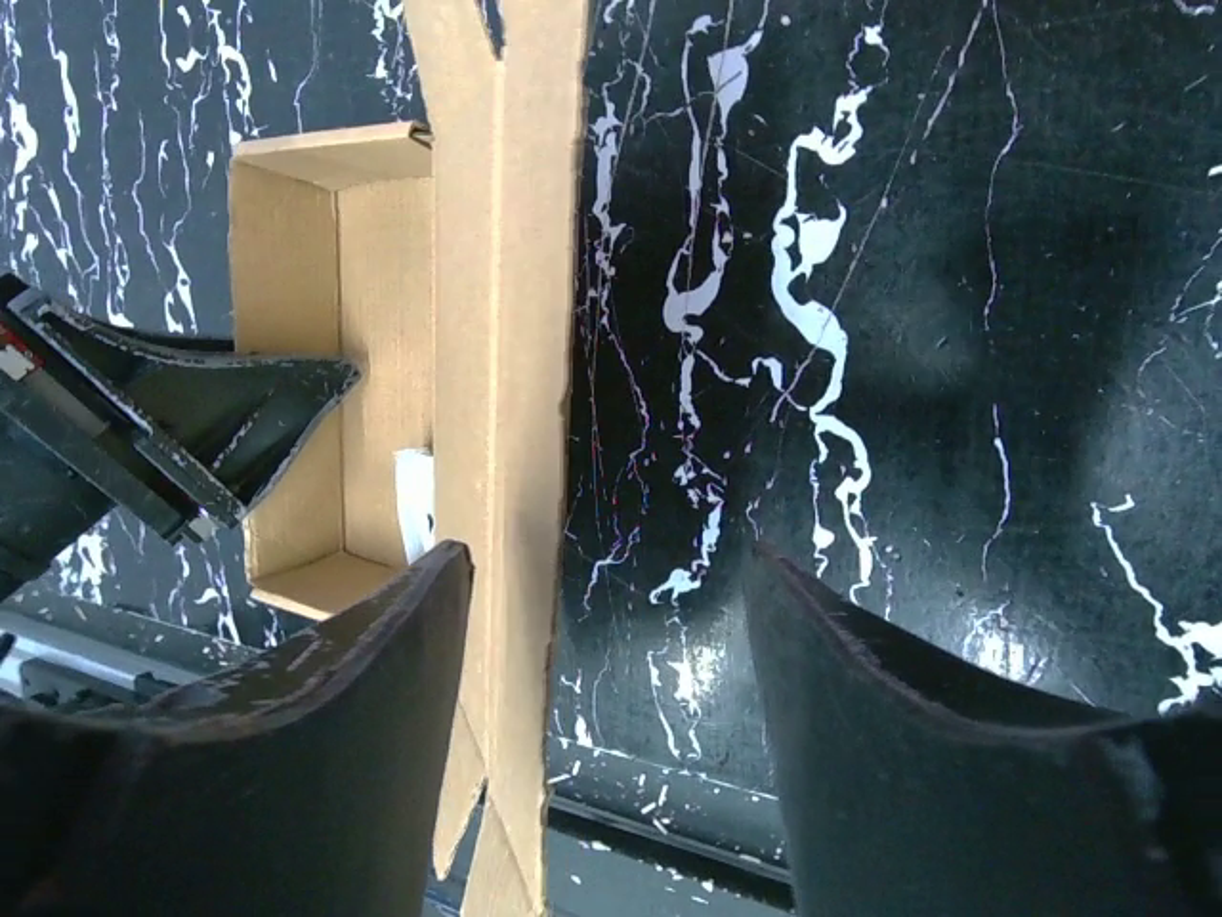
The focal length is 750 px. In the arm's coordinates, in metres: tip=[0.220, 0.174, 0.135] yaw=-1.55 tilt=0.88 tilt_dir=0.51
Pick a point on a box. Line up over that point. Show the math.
Box: pixel (405, 249)
Spot straight below the gripper: (796, 483)
Offset right in the picture ≈ -0.163 m
Offset up in the picture ≈ 0.091 m
Picture right, in the arm's axes = (cos(yaw), sin(yaw)) = (cos(-1.55), sin(-1.55)) = (0.021, -1.000)
Picture up, in the arm's axes = (-sin(yaw), cos(yaw)) = (1.000, 0.021)
Move = offset right × picture right + offset up × picture up = -0.163 × (0.021, -1.000) + 0.091 × (1.000, 0.021) = (0.088, 0.165) m
New position = tip + move = (0.220, 0.174) + (0.088, 0.165) = (0.308, 0.339) m
Length of the move = √(0.088² + 0.165²) = 0.187 m
Already lined up (within 0.02 m)? 0.187 ≥ 0.02, so no
